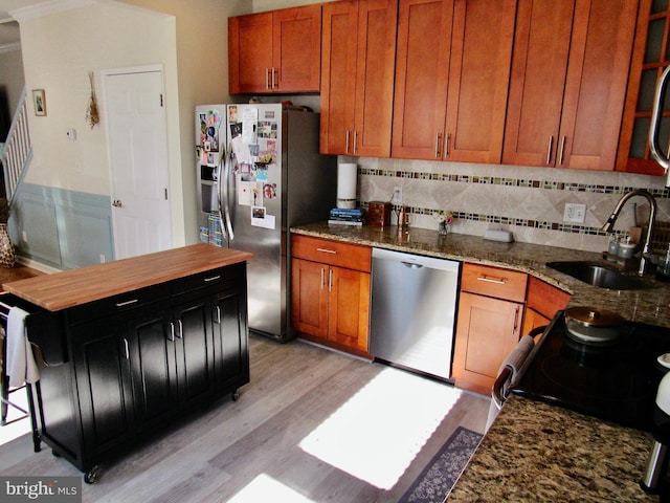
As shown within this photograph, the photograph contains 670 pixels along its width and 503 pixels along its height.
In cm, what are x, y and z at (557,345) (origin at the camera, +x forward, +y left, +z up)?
(149, -70, -30)

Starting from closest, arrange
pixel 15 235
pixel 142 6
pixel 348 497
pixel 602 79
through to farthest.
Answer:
1. pixel 348 497
2. pixel 602 79
3. pixel 142 6
4. pixel 15 235

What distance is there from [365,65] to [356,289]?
1513 millimetres

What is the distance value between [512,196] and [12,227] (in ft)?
19.2

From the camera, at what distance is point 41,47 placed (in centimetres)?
475

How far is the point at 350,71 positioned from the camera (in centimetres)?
324

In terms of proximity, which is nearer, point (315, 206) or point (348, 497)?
point (348, 497)

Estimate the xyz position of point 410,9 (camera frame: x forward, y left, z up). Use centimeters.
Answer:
(295, -47, 151)

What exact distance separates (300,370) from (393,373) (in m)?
0.62

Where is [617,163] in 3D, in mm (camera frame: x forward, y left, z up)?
(2488, -1487, 461)

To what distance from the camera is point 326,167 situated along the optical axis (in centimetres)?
362

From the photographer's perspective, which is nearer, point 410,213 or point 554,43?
point 554,43

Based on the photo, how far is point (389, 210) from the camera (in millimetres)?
3592

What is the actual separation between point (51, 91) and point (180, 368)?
12.7 ft

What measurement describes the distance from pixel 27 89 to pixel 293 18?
3.48m

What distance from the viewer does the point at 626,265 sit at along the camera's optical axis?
2535mm

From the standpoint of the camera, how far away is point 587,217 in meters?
2.90

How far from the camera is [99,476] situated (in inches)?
84.6

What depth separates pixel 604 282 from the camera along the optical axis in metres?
2.55

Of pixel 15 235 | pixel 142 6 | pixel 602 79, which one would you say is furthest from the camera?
pixel 15 235

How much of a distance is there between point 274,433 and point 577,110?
2.38m

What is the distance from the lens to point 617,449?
3.28 ft

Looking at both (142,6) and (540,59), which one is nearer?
(540,59)
